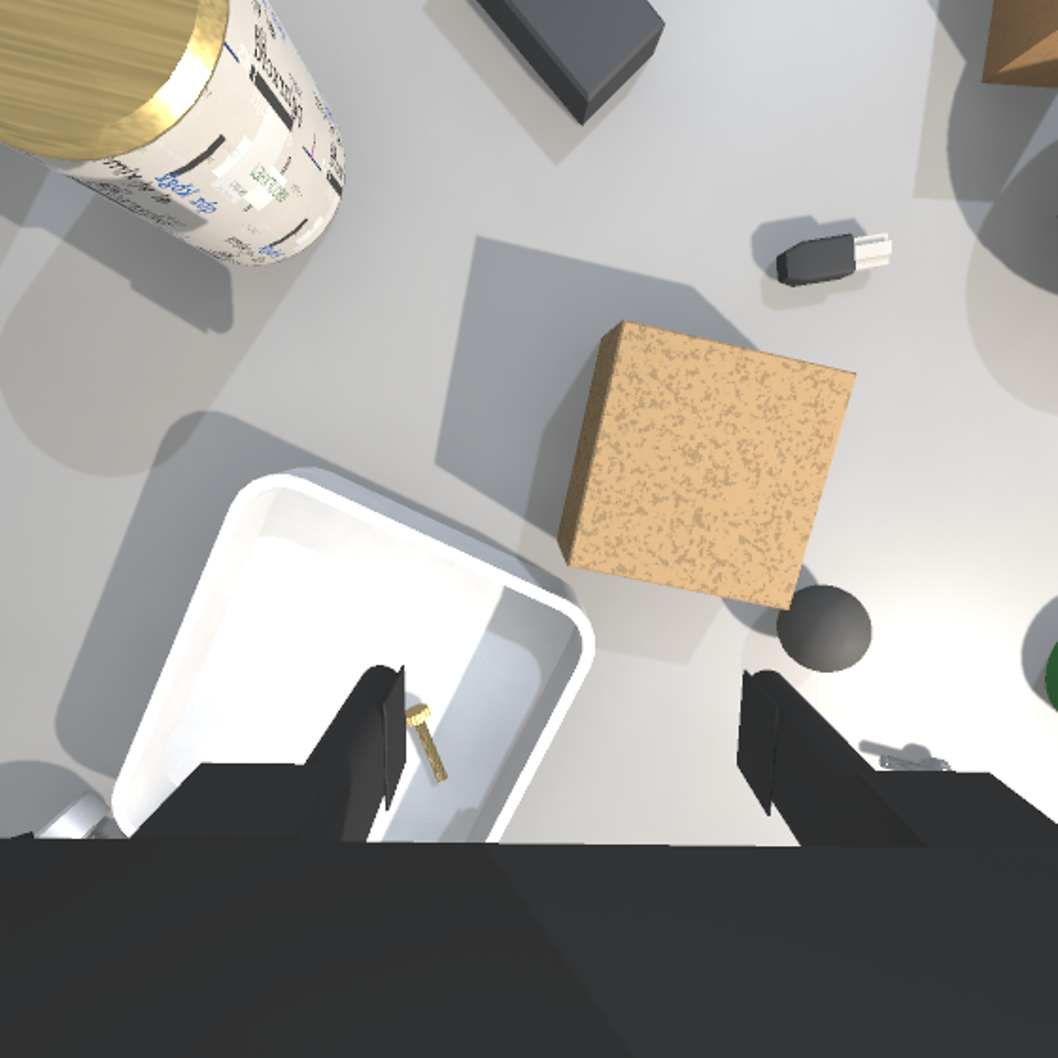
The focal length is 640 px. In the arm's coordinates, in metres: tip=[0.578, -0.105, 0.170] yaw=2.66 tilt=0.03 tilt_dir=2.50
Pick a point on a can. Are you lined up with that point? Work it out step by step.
Can: at (176, 118)
Where the gripper would land: (538, 561)
Offset right in the picture ~ -0.089 m
Offset up in the picture ~ 0.125 m
Picture right, in the arm's axes = (cos(yaw), sin(yaw)) = (cos(2.66), sin(2.66)) = (-0.886, 0.463)
Picture up, in the arm's axes = (-sin(yaw), cos(yaw)) = (-0.463, -0.886)
Move = offset right * picture right + offset up * picture up = -0.089 * (-0.886, 0.463) + 0.125 * (-0.463, -0.886) = (0.021, -0.152) m
Target = tip + move = (0.578, -0.105) + (0.021, -0.152) = (0.599, -0.257) m
Distance to move = sqrt(0.021**2 + (-0.152)**2) = 0.153 m
Lined up (within 0.02 m)? 0.153 >= 0.02, so no
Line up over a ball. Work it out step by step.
Ball: at (824, 630)
Where the gripper would land: (538, 561)
Offset right in the picture ~ 0.109 m
Offset up in the picture ~ -0.019 m
Picture right, in the arm's axes = (cos(yaw), sin(yaw)) = (cos(2.66), sin(2.66)) = (-0.886, 0.463)
Picture up, in the arm's axes = (-sin(yaw), cos(yaw)) = (-0.463, -0.886)
Move = offset right * picture right + offset up * picture up = 0.109 * (-0.886, 0.463) + (-0.019) * (-0.463, -0.886) = (-0.088, 0.067) m
Target = tip + move = (0.578, -0.105) + (-0.088, 0.067) = (0.490, -0.038) m
Distance to move = sqrt((-0.088)**2 + 0.067**2) = 0.111 m
Lined up before the move (within 0.02 m)? 0.111 >= 0.02, so no
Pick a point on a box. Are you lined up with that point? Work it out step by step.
Box: at (701, 463)
Where the gripper would land: (538, 561)
Offset right in the picture ~ 0.052 m
Offset up in the picture ~ 0.047 m
Picture right, in the arm's axes = (cos(yaw), sin(yaw)) = (cos(2.66), sin(2.66)) = (-0.886, 0.463)
Picture up, in the arm's axes = (-sin(yaw), cos(yaw)) = (-0.463, -0.886)
Move = offset right * picture right + offset up * picture up = 0.052 * (-0.886, 0.463) + 0.047 * (-0.463, -0.886) = (-0.068, -0.018) m
Target = tip + move = (0.578, -0.105) + (-0.068, -0.018) = (0.510, -0.123) m
Distance to move = sqrt((-0.068)**2 + (-0.018)**2) = 0.070 m
Lined up (within 0.02 m)? 0.070 >= 0.02, so no
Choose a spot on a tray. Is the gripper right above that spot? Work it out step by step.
Tray: at (350, 613)
Where the gripper would land: (538, 561)
Offset right in the picture ~ -0.080 m
Offset up in the picture ~ -0.022 m
Picture right, in the arm's axes = (cos(yaw), sin(yaw)) = (cos(2.66), sin(2.66)) = (-0.886, 0.463)
Picture up, in the arm's axes = (-sin(yaw), cos(yaw)) = (-0.463, -0.886)
Move = offset right * picture right + offset up * picture up = -0.080 * (-0.886, 0.463) + (-0.022) * (-0.463, -0.886) = (0.081, -0.018) m
Target = tip + move = (0.578, -0.105) + (0.081, -0.018) = (0.659, -0.123) m
Distance to move = sqrt(0.081**2 + (-0.018)**2) = 0.083 m
Lined up (within 0.02 m)? 0.083 >= 0.02, so no
